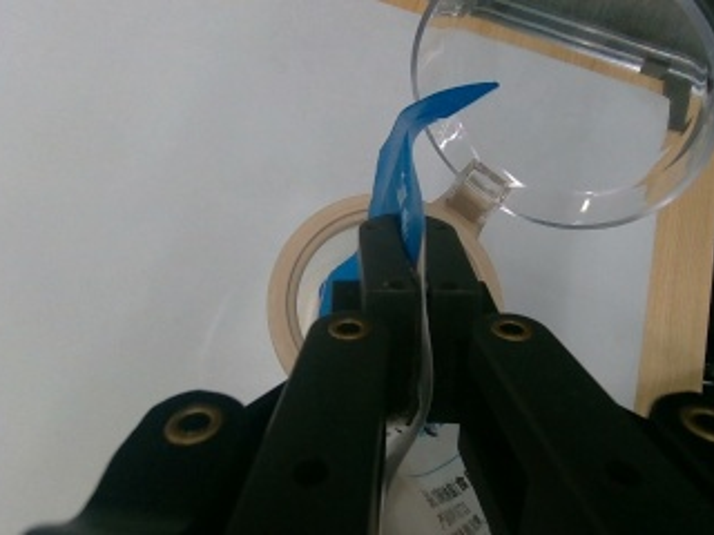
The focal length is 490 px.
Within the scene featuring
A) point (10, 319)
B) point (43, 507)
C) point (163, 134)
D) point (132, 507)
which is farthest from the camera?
point (163, 134)

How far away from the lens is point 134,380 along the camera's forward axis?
236mm

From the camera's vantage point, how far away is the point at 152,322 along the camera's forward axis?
244 millimetres

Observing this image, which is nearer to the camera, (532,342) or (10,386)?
(532,342)

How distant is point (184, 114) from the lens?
27.6 centimetres

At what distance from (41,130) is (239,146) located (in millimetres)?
107

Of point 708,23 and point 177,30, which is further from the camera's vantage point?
point 177,30

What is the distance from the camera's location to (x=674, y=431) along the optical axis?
6.0cm

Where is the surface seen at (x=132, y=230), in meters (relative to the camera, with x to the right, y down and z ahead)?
(-0.117, -0.019, 0.256)

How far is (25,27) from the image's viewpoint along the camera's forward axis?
0.927 ft

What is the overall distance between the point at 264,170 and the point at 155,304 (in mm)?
92

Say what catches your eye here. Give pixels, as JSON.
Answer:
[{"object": "blue strip", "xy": [396, 186]}]

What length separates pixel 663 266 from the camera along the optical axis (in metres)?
0.289

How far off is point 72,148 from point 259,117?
0.335ft

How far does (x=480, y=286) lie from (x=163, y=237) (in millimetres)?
210

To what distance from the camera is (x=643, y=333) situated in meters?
0.272

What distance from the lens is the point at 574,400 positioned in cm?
6.2

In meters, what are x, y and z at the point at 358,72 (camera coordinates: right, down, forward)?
(0.001, -0.119, 0.294)
